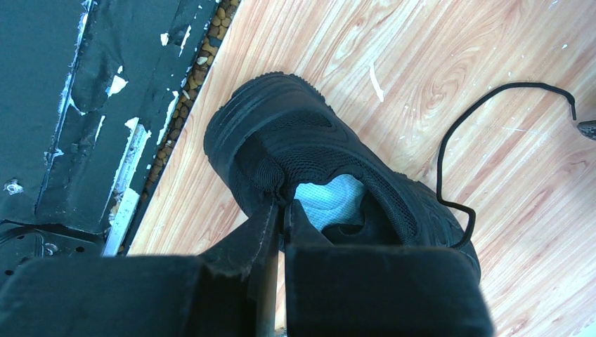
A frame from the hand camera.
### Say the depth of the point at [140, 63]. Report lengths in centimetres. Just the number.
19.1

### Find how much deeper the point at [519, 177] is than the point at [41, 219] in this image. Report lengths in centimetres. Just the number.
8.0

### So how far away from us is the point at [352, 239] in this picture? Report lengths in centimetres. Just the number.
17.7

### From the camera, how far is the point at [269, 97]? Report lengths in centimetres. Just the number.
18.2

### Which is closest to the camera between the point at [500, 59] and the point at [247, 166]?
point at [247, 166]

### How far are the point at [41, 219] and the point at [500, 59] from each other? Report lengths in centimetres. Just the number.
37.6

